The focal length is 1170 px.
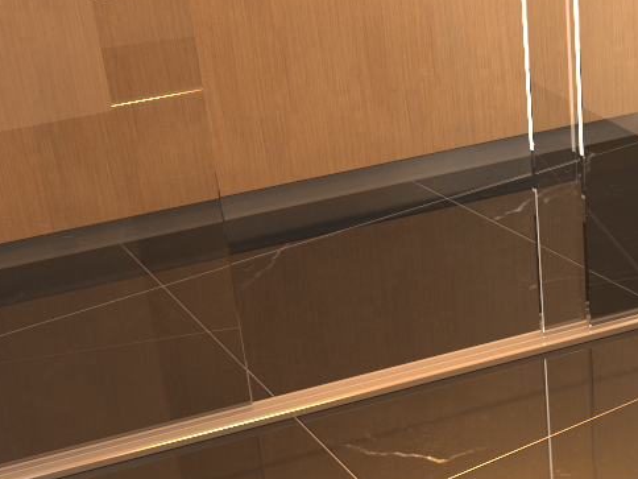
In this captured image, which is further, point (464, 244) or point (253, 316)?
point (464, 244)

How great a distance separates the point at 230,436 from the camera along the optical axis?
267 centimetres

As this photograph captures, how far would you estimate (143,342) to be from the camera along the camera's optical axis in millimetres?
2589

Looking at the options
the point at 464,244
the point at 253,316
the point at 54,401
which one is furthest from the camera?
the point at 464,244

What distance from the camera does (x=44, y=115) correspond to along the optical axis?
236 centimetres

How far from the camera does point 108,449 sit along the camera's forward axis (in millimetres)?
2647

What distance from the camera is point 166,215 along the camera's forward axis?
8.21ft

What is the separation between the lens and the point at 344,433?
2.62 m

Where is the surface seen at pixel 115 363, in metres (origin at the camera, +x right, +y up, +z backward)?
(-0.45, -0.27, -2.59)

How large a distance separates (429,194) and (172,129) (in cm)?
162

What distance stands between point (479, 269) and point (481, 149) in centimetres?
87

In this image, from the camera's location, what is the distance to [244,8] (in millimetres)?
3625

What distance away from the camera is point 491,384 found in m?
2.74

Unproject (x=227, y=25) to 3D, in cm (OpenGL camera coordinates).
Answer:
(-29, 67, -363)

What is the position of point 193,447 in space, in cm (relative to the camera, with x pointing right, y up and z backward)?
(-28, -47, -264)

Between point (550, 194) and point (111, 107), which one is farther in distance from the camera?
point (550, 194)

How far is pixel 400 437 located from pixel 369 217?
1.31 metres

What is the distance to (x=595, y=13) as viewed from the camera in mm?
2581

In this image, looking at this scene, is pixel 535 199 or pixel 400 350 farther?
pixel 400 350

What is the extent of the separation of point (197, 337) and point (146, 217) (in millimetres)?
310

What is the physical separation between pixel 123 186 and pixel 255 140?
4.47 feet

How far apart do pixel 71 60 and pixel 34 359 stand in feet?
2.15

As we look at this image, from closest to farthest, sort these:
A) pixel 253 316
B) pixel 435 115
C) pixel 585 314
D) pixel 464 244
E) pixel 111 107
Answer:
pixel 111 107 < pixel 585 314 < pixel 253 316 < pixel 464 244 < pixel 435 115
